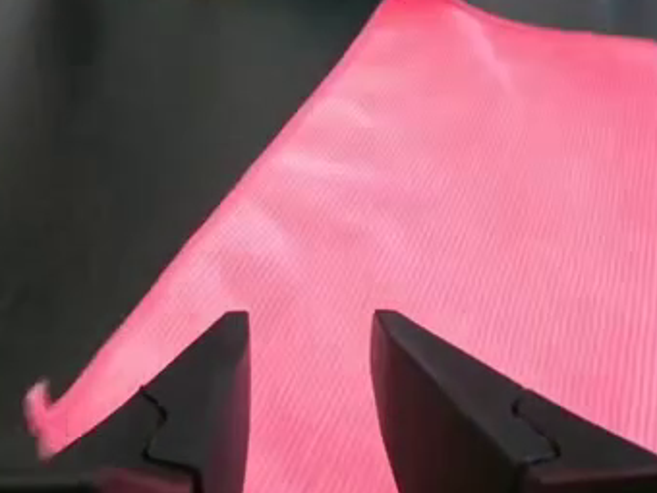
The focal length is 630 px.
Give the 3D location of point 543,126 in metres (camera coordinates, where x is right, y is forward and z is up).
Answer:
(0.092, 0.282, 0.052)

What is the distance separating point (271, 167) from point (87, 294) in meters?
0.087

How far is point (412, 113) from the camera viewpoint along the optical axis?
27.8 centimetres

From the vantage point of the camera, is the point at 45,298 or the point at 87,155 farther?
the point at 87,155

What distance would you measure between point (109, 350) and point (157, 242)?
4.5cm

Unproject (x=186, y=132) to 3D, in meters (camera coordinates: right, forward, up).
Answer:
(-0.059, 0.252, 0.047)

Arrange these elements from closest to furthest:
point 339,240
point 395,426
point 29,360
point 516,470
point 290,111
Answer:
point 516,470 < point 395,426 < point 29,360 < point 339,240 < point 290,111

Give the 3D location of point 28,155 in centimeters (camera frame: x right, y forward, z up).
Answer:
(-11.8, 23.2, 3.6)

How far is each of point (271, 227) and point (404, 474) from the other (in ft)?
0.457

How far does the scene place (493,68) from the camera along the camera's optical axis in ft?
1.011

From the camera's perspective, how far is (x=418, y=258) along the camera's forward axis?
22.0cm

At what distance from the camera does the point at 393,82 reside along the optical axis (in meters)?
0.292

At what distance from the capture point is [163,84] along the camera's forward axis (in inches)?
10.72

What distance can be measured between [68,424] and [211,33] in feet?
0.692

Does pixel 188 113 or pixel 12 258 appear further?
pixel 188 113

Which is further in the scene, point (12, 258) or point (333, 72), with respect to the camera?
point (333, 72)

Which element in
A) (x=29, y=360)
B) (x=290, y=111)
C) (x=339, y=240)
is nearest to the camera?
(x=29, y=360)

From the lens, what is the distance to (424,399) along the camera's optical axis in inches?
3.26

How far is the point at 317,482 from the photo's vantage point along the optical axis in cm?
16.2

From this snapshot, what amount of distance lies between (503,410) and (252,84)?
0.764ft

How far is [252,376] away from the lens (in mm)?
181

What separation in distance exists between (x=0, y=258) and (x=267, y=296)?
0.090 metres

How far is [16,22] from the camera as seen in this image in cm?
29.5
